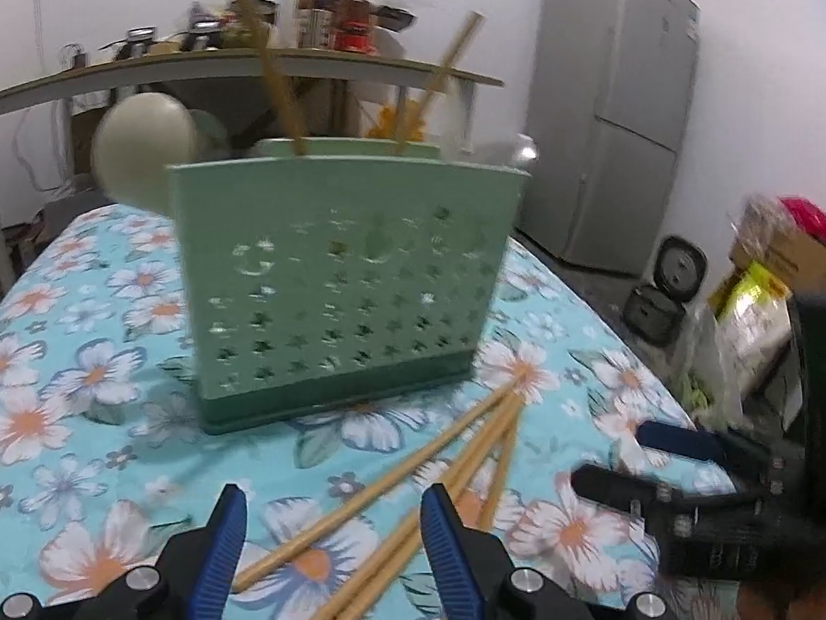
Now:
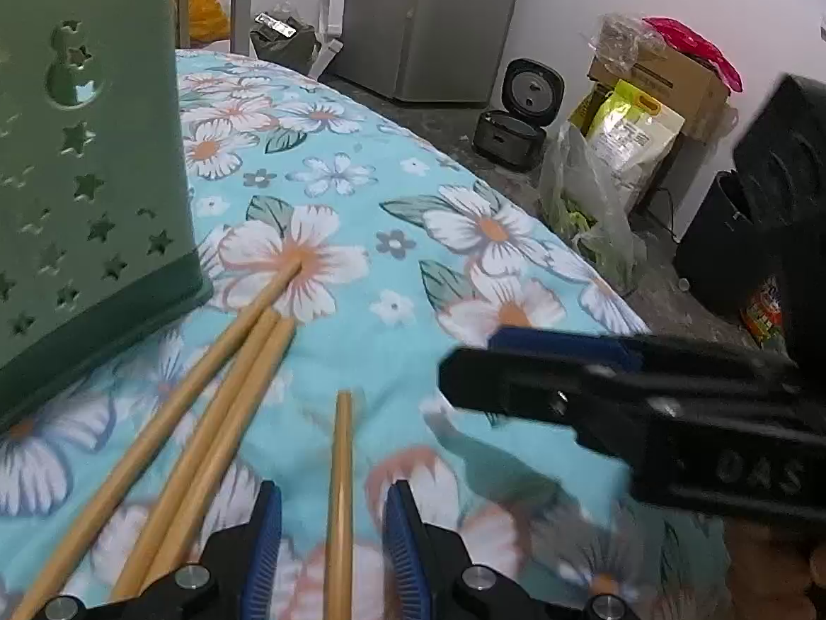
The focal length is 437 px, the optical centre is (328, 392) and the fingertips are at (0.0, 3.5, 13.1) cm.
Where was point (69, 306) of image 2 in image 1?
[390, 357]
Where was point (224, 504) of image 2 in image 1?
[484, 473]
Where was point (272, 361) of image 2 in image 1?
[512, 417]
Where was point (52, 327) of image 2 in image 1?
[379, 364]
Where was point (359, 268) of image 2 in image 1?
[555, 384]
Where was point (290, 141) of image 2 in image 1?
[516, 295]
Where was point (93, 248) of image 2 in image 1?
[416, 331]
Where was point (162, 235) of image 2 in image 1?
[458, 337]
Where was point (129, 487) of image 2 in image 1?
[436, 452]
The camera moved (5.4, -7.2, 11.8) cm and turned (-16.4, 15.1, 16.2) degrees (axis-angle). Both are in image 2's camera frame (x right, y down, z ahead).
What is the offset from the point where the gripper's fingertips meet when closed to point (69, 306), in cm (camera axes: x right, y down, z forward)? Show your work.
Match in image 1: (390, 357)
Lens distortion: too large to triangulate
Depth ≈ 12.5 cm
Right of the camera ≈ -8.6 cm
Down from the camera ≈ -2.9 cm
From the fingertips = (right, down, depth) - fingertips = (-8.6, -2.9, 12.5) - (0.0, 3.5, 13.1) = (-8.6, -6.4, -0.6) cm
Between the fingers? no
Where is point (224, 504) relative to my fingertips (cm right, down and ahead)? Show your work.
Match in image 1: (484, 473)
Lens distortion: small
Without the rotation = (484, 473) rotated by (16.4, -15.1, -16.2) degrees = (361, 318)
Disparity in y = 318 - 504 = -186 px
Pixels from centre = 318 - 392 = -74 px
Depth = (focal length × move down - pixels from centre × move ahead) / disparity = (437 × (-7.2) - (-74) × 11.8) / (-186) = (-3146.4 - (-873.2)) / (-186) = -2273.2 / (-186) = 12.2 cm
Right of the camera ≈ -3.1 cm
Down from the camera ≈ 3.3 cm
From the fingertips = (right, down, depth) - fingertips = (-3.1, 3.3, 12.2) - (0.0, 3.5, 13.1) = (-3.1, -0.2, -0.9) cm
Between the fingers? maybe
